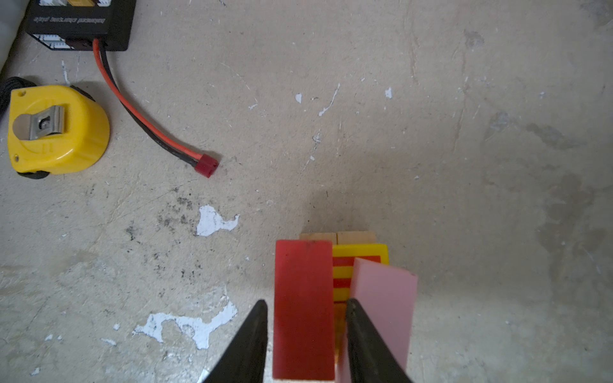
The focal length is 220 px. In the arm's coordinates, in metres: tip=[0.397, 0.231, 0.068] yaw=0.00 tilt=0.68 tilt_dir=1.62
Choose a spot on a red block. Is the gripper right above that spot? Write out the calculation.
Red block: pixel (303, 337)
Where the gripper would land: (304, 306)
Gap right in the image ~ -0.001 m
Gap up in the image ~ -0.013 m
Image right, in the arm's axes = (cos(yaw), sin(yaw)) = (cos(0.00), sin(0.00)) = (1.000, 0.000)
Image up, in the arm's axes = (-sin(yaw), cos(yaw)) = (0.000, 1.000)
Move = gap right * image right + gap up * image up = -0.001 * (1.000, 0.000) + (-0.013) * (0.000, 1.000) = (-0.001, -0.013) m
Goal = tip + move = (0.397, 0.231) + (-0.001, -0.013) = (0.396, 0.218) m
Distance to move = sqrt((-0.001)**2 + (-0.013)**2) = 0.013 m
Lined up (within 0.02 m)? 0.013 < 0.02, so yes
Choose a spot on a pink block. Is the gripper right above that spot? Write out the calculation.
Pink block: pixel (384, 286)
Where the gripper would land: (304, 306)
Gap right in the image ~ 0.039 m
Gap up in the image ~ 0.008 m
Image right, in the arm's axes = (cos(yaw), sin(yaw)) = (cos(0.00), sin(0.00)) = (1.000, 0.000)
Image up, in the arm's axes = (-sin(yaw), cos(yaw)) = (0.000, 1.000)
Move = gap right * image right + gap up * image up = 0.039 * (1.000, 0.000) + 0.008 * (0.000, 1.000) = (0.039, 0.008) m
Goal = tip + move = (0.397, 0.231) + (0.039, 0.008) = (0.436, 0.239) m
Distance to move = sqrt(0.039**2 + 0.008**2) = 0.040 m
Lined up (within 0.02 m)? 0.040 >= 0.02, so no
